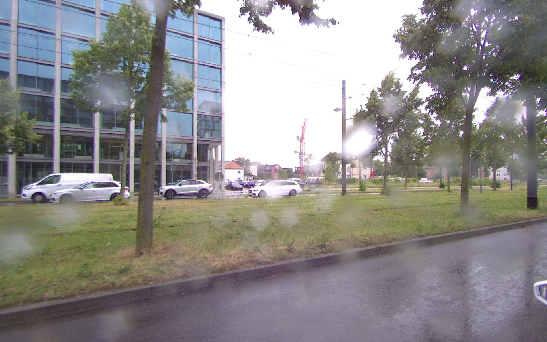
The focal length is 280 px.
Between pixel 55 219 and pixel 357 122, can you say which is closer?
pixel 55 219

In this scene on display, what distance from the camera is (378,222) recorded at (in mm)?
8314

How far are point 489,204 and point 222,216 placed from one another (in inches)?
505

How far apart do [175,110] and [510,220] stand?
578 inches

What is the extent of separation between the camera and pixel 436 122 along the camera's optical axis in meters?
31.5

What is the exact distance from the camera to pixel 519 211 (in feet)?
33.5

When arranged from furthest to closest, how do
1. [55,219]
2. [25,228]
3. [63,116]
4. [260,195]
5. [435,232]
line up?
[63,116], [260,195], [55,219], [25,228], [435,232]

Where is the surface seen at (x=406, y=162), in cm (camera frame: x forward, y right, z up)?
(4451, 2073, 162)

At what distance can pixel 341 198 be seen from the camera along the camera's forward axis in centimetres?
1769

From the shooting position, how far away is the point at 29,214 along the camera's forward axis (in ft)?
33.4

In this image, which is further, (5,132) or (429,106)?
(5,132)

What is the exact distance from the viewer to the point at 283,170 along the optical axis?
63180mm

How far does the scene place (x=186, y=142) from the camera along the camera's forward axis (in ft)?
138

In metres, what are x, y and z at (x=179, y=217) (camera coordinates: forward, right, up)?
(9.16, -3.14, -1.40)

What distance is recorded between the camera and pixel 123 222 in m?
8.20

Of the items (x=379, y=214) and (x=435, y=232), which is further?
(x=379, y=214)

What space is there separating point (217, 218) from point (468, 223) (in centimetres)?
719

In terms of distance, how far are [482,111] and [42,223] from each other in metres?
44.0

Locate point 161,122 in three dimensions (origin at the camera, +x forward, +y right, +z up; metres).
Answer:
(36.93, -15.05, 6.35)

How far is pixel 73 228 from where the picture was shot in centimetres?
724

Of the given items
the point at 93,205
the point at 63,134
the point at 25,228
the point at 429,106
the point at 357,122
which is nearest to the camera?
the point at 25,228

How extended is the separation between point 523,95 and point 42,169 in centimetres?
4203

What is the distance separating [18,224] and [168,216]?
3960 millimetres
